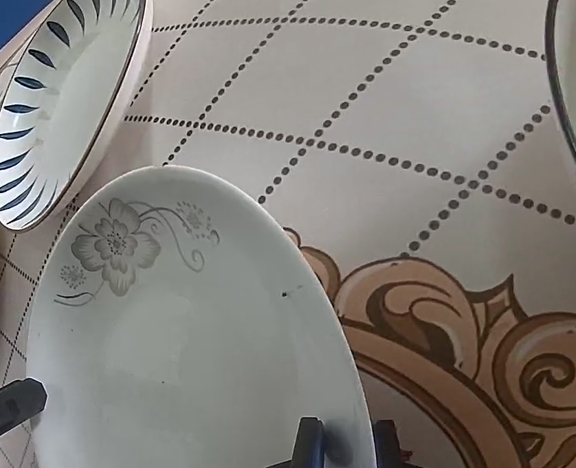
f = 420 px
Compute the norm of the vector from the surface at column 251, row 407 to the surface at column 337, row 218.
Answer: 7.6 cm
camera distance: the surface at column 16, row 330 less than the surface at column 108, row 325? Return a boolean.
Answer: false
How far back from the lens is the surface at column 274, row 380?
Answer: 13.9 cm
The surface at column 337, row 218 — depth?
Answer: 15.3 cm
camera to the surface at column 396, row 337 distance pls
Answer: 13.6 cm
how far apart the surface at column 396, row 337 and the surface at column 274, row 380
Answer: 4.4 cm
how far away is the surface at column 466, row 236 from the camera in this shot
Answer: 13.0 cm
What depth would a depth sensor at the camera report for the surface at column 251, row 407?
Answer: 14.6 cm
